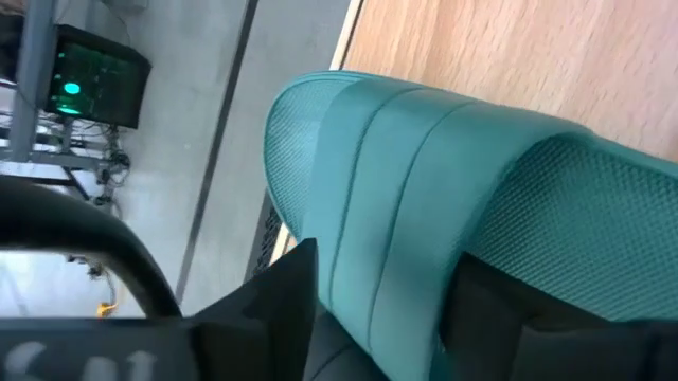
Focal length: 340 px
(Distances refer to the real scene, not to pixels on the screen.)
I want to know how far the spot at column 54, row 271 is from the spot at column 196, row 152. Roughly is fine. about 7 feet
Is the spot at column 612, row 227 more in the foreground than the spot at column 158, row 183? Answer yes or no. yes
Find the depth of the spot at column 54, row 271. Roughly is fine. about 10 feet
What is the depth value of the spot at column 196, row 152? Roughly is fine. about 6 feet
Please compare the spot at column 344, row 54 and the spot at column 184, row 118 and say which is nearer to the camera. the spot at column 344, row 54
Does the spot at column 501, row 329 fall at a range of less than 0.15 feet from the camera? Answer yes or no. no
